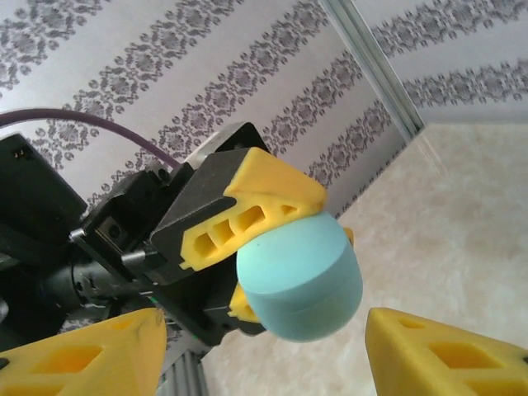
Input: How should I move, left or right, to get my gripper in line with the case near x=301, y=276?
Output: right
